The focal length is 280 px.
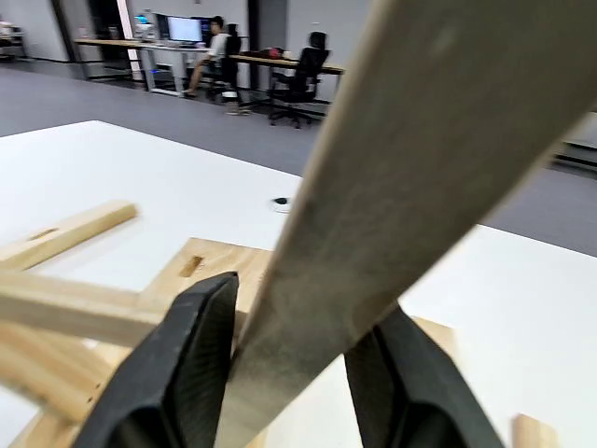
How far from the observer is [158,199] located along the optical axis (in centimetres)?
41.4

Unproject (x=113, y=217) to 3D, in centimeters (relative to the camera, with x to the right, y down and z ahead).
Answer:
(-22.9, -3.8, 35.8)

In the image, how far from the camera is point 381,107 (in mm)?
42

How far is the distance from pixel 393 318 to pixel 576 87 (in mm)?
49

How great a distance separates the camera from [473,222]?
0.048 meters

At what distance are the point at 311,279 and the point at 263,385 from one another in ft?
0.135

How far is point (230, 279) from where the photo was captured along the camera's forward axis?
0.271 ft

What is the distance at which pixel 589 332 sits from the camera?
0.269 metres

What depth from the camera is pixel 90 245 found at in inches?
12.91

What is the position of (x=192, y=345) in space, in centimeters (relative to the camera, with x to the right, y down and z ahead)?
(-2.2, 2.1, 6.0)

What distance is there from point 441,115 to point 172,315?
0.214 feet

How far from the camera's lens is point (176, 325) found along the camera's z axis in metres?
0.063

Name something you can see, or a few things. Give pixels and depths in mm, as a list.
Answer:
- leg [373, 168]: 47 mm

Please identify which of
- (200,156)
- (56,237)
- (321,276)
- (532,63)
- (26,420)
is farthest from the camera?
(200,156)

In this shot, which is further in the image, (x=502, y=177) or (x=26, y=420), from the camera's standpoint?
(x=26, y=420)

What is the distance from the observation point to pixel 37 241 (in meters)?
0.304

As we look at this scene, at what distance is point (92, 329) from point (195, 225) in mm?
279

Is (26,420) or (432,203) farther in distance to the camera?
(26,420)
